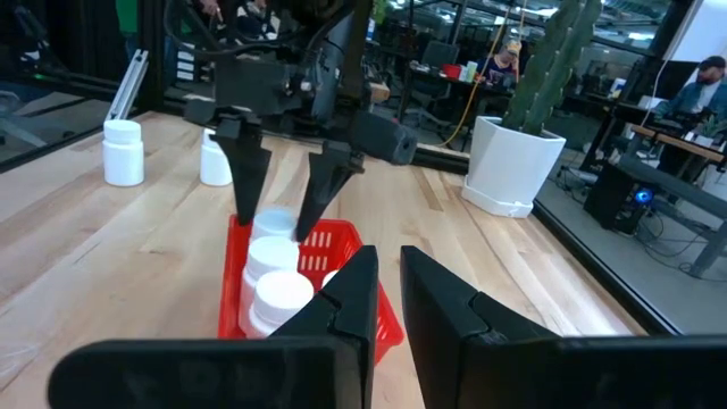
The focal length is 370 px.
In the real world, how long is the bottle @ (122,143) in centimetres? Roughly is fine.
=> 8 cm.
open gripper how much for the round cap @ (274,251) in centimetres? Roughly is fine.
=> 4 cm.
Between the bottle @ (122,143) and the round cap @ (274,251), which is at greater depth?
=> The bottle.
